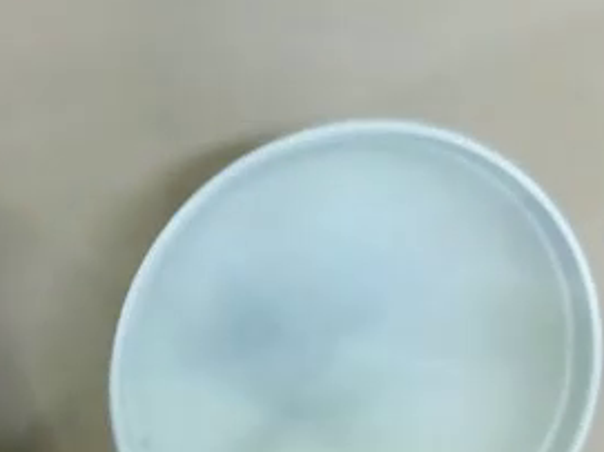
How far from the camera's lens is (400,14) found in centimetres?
21.9

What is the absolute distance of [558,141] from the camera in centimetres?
24.0

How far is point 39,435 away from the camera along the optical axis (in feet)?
0.646

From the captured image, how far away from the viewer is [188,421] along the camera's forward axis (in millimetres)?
198

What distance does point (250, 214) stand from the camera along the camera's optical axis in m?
0.196

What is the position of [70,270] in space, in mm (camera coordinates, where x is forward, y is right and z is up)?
(196, -58, -11)

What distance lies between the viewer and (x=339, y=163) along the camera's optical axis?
0.201 meters

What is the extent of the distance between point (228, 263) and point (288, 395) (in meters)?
0.039

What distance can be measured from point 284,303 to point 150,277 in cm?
3.6

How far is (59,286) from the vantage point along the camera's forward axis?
0.196 meters

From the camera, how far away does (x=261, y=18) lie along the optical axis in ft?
0.676

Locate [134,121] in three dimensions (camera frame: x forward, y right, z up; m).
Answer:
(0.196, -0.041, 0.026)

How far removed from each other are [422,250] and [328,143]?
40 millimetres

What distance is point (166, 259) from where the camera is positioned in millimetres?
188

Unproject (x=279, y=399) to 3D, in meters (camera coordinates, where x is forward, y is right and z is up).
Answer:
(0.206, -0.005, -0.045)

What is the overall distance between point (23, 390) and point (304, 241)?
0.267 ft

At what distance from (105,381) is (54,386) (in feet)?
0.044

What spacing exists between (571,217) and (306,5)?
10.3cm
